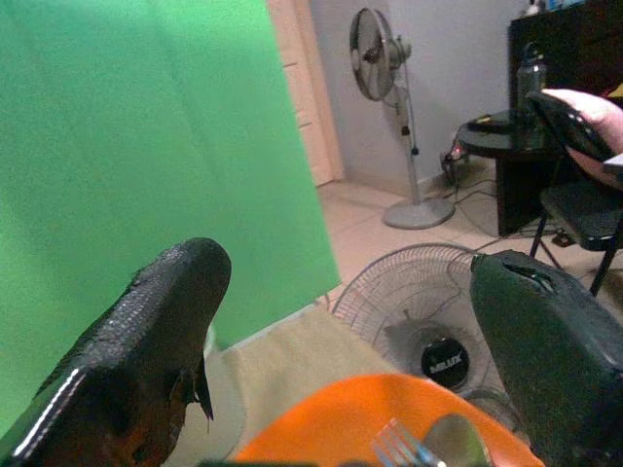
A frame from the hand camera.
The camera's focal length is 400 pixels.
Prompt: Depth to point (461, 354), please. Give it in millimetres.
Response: Roughly 817mm

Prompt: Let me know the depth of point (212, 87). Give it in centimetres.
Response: Roughly 31.3cm

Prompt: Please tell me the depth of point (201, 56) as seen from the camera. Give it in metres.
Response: Roughly 0.303m

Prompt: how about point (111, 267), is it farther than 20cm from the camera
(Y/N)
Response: Y

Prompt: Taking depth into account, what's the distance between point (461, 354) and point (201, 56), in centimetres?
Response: Roughly 74.7cm

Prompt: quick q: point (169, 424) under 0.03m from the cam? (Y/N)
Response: N

